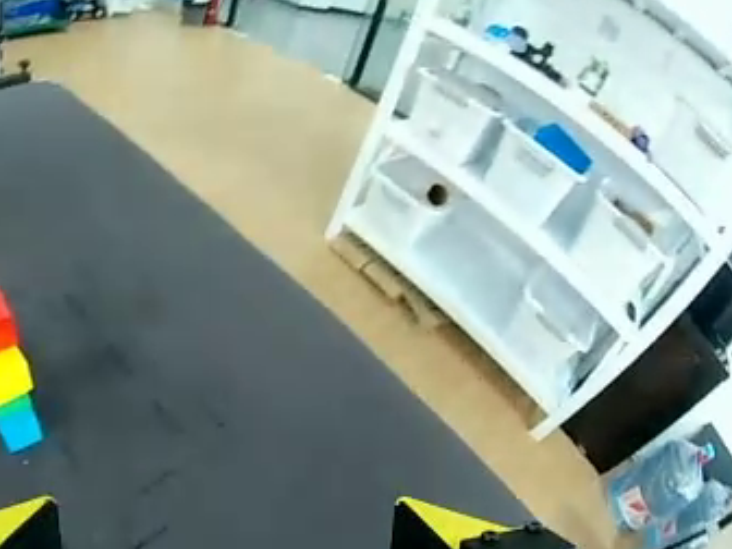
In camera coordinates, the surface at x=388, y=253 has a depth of 1.73 m.
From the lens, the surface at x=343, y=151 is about 2.51 m away.
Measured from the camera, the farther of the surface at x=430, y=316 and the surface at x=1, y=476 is the surface at x=430, y=316.
